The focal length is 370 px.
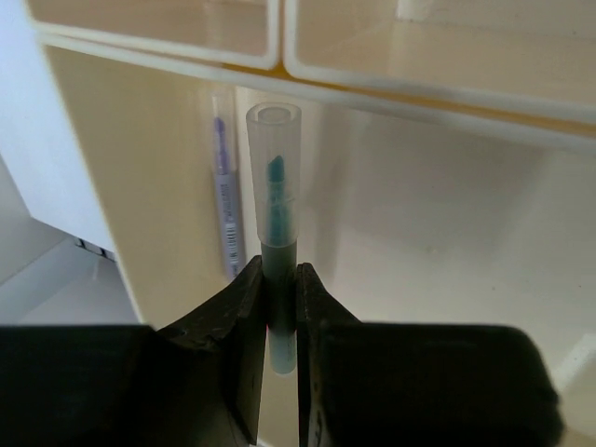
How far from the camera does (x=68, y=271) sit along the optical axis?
35.5 centimetres

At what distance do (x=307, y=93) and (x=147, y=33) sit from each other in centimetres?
4.5

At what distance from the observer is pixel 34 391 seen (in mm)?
30

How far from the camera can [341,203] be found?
0.165m

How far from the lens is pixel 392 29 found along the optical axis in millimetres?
102

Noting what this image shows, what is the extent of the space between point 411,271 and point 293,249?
0.072 m

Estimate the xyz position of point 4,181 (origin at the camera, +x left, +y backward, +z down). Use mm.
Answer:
(248, -306, -39)

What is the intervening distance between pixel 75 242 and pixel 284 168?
0.341 m

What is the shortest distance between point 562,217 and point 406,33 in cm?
8.5

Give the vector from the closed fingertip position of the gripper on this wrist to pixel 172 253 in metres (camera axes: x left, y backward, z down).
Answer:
(0.052, -0.019, -0.004)

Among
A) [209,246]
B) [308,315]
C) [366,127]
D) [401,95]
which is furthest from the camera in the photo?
[209,246]

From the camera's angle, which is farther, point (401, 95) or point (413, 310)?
point (413, 310)

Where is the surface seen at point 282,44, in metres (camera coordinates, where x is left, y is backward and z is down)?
(0.003, -0.067, -0.034)

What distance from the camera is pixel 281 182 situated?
0.346 ft

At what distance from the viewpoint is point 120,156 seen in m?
0.126

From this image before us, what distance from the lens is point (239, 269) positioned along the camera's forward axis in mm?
213

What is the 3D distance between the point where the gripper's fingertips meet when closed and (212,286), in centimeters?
7.8

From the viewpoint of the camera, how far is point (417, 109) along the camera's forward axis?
6.1 cm

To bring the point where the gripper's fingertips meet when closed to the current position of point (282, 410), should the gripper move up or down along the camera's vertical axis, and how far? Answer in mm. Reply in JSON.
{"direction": "down", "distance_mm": 73}

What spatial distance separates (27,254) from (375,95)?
0.391 metres

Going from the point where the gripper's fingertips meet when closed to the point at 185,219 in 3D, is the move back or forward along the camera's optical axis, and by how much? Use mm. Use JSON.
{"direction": "forward", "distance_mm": 21}

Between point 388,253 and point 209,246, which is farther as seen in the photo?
point 209,246

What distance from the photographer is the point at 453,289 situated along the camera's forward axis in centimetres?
16.3

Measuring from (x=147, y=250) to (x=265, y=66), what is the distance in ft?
0.353

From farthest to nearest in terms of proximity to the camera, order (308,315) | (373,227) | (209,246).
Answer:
1. (209,246)
2. (373,227)
3. (308,315)

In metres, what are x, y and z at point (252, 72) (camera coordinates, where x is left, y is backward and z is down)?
(0.009, -0.072, -0.031)

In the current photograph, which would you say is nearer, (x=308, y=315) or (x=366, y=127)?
(x=308, y=315)
